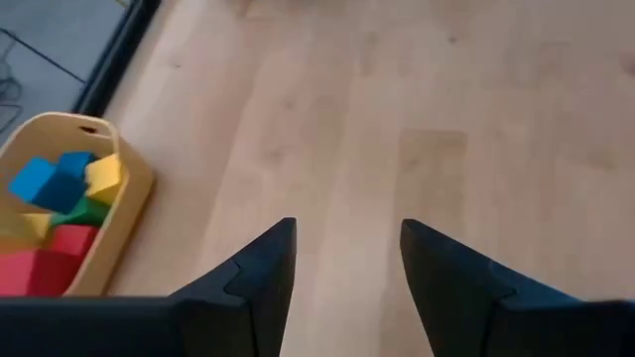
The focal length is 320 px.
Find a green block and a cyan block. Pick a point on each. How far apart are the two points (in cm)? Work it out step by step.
Green block: at (89, 213), depth: about 24.6 cm
Cyan block: at (43, 184), depth: about 22.1 cm
Gap in the image plane: about 2.7 cm
Depth gap = 24.6 - 22.1 = 2.5 cm
Distance = sqrt(gap in the image plane^2 + depth gap^2) = sqrt(2.7^2 + 2.5^2) = 3.7 cm
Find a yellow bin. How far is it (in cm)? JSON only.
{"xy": [56, 133], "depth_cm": 26.2}
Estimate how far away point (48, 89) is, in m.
1.580
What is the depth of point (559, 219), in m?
0.206
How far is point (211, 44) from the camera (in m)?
0.335
